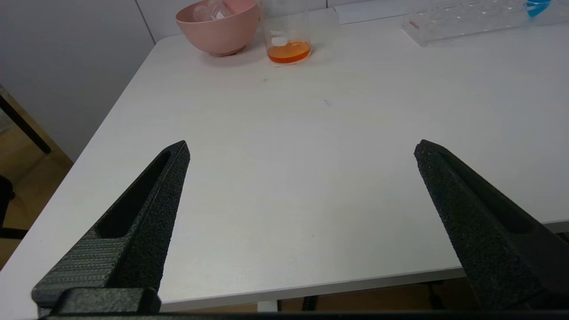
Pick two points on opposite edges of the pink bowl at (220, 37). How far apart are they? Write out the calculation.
Actual span ≈ 12.7 cm
Opposite edges: (180, 28), (256, 28)
Span in pixels = 256 - 180 = 76 px
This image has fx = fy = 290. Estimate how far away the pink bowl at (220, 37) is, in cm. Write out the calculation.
Distance = focal length × actual span / span in pixels = 290 × 12.7 / 76 = 48.5 cm
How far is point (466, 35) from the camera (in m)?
0.42
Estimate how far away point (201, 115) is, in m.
0.39
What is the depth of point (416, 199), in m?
0.25
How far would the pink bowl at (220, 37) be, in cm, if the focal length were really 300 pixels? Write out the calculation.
Distance = focal length × actual span / span in pixels = 300 × 12.7 / 76 = 50.1 cm
